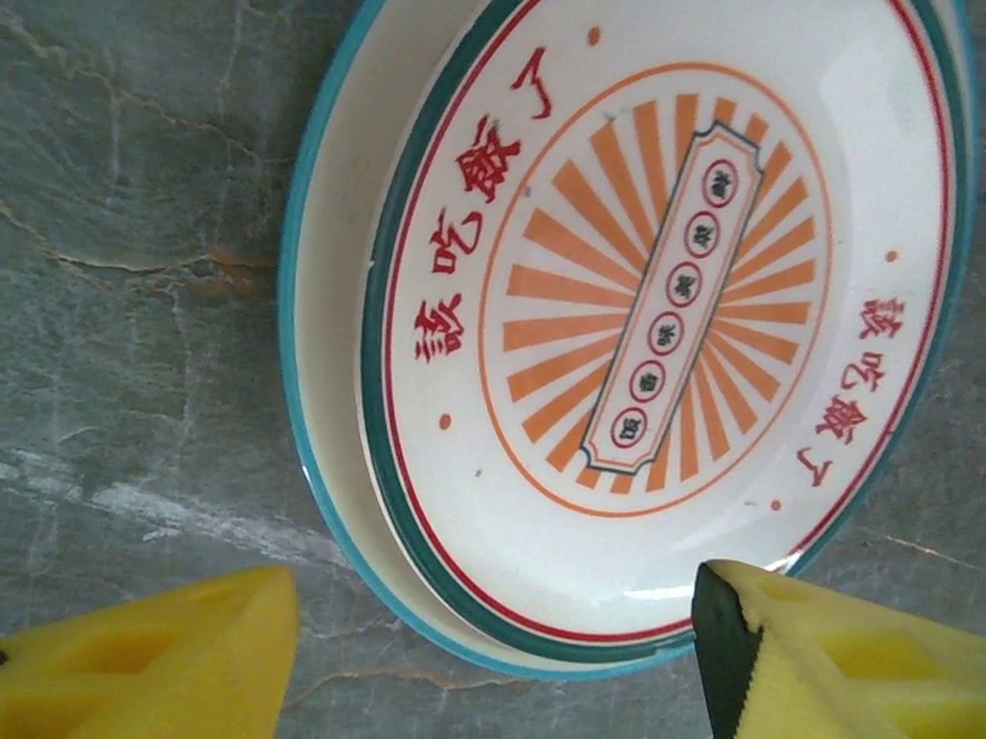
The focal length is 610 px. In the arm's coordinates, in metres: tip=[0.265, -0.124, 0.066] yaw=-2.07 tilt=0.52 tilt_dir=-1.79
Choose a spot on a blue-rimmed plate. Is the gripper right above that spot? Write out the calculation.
Blue-rimmed plate: at (332, 510)
Going straight down, the gripper lands at: (412, 498)
Gap right in the picture ≈ -0.016 m
Gap up in the picture ≈ 0.002 m
Picture right, in the arm's axes = (cos(yaw), sin(yaw)) = (cos(-2.07), sin(-2.07)) = (-0.479, -0.878)
Picture up, in the arm's axes = (-sin(yaw), cos(yaw)) = (0.878, -0.479)
Move = gap right × picture right + gap up × picture up = -0.016 × (-0.479, -0.878) + 0.002 × (0.878, -0.479) = (0.009, 0.013) m
Goal = tip + move = (0.265, -0.124) + (0.009, 0.013) = (0.274, -0.111) m
Length of the move = √(0.009² + 0.013²) = 0.016 m
Lined up (within 0.02 m)? 0.016 < 0.02, so yes
